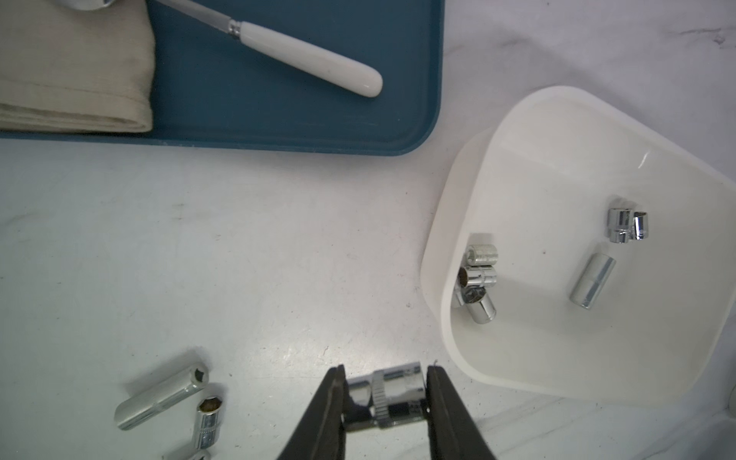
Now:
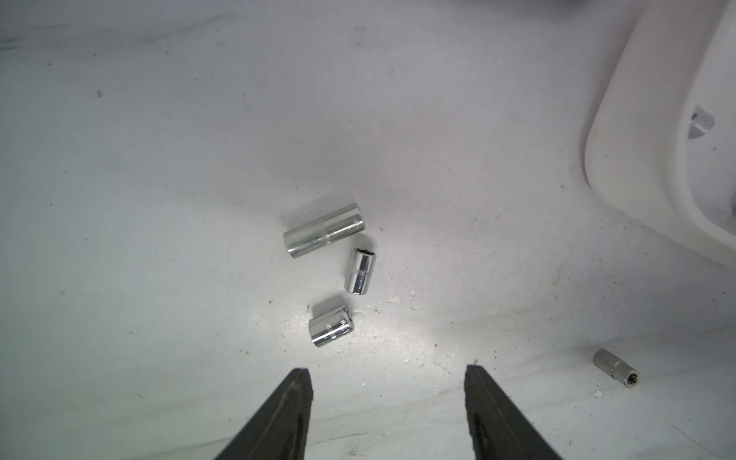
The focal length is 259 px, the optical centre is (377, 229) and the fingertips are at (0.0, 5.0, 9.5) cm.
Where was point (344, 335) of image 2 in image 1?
out of view
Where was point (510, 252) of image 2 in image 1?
[366, 369]
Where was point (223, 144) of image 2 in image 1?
[41, 333]
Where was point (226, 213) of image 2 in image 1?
[56, 394]
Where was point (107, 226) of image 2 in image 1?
out of view
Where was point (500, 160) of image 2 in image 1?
[343, 294]
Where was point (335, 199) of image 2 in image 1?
[176, 358]
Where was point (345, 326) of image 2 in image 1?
out of view
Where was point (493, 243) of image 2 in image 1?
[348, 365]
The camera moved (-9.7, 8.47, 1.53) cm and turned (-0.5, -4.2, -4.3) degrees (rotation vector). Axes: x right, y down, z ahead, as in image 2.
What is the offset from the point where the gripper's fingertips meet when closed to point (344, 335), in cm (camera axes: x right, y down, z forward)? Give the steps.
Match in image 1: out of view, so can't triangulate
Depth: about 17.9 cm
Right of the camera: about -2.3 cm
Down from the camera: about 6.9 cm
From the fingertips = (right, down, depth) - fingertips = (-2.3, 6.9, 17.9) - (0.0, 5.0, 9.5) = (-2.3, 1.9, 8.4) cm
Would the fingertips close on that exact spot? no
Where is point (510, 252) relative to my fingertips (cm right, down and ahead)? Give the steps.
Match in image 1: (366, 369)
Lens distortion: small
With the camera's turn undone = (366, 369) rotated by (0.5, 4.2, 4.3) degrees = (375, 365)
Shift in x = 375 - 510 = -135 px
Pixels from centre = 375 - 377 = -2 px
Depth = (focal length * move right - pixels from centre * move ahead) / shift = (259 * (-9.7) - (-2) * 1.53) / (-135) = (-2512.3 - (-3.06)) / (-135) = -2509.24 / (-135) = 18.6 cm
Right of the camera: about 9.5 cm
Down from the camera: about 1.5 cm
From the fingertips = (right, down, depth) - fingertips = (9.5, 1.5, 18.6) - (0.0, 5.0, 9.5) = (9.5, -3.5, 9.1) cm
Would the fingertips close on that exact spot? no
